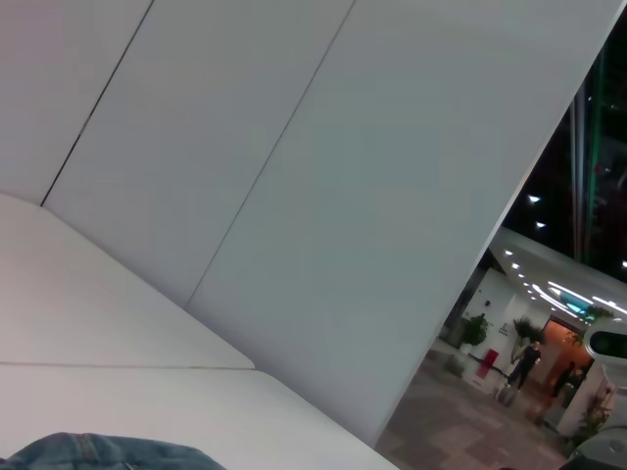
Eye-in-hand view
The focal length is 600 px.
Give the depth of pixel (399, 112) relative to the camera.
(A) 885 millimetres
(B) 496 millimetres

(A) 885 millimetres

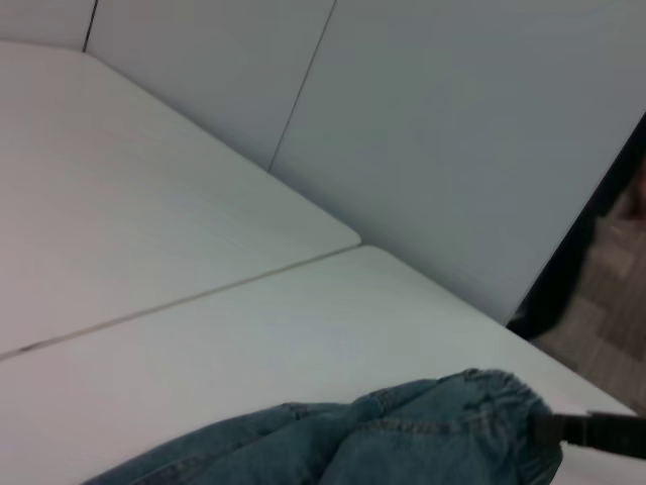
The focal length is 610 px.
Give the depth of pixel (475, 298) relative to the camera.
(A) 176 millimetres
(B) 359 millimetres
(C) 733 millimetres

(C) 733 millimetres

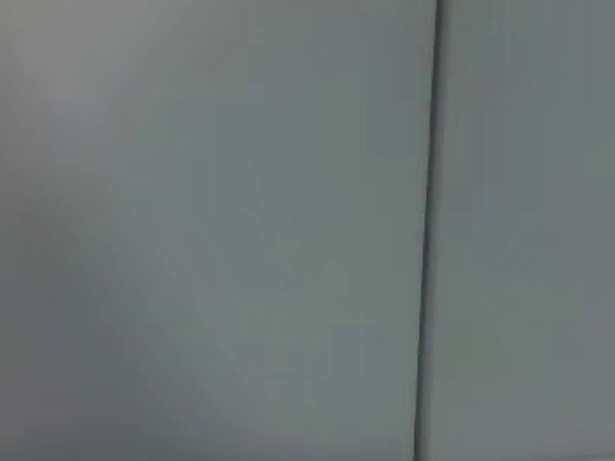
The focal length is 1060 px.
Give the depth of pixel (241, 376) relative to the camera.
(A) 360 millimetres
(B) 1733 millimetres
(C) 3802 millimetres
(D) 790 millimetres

(D) 790 millimetres

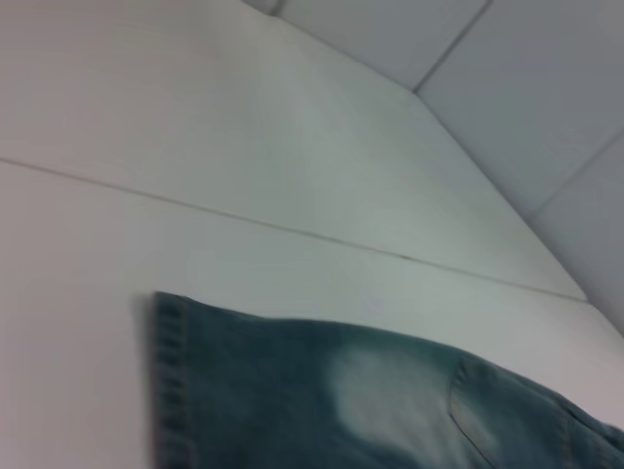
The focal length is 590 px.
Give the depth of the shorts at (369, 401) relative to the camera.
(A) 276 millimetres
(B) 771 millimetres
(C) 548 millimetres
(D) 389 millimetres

(D) 389 millimetres

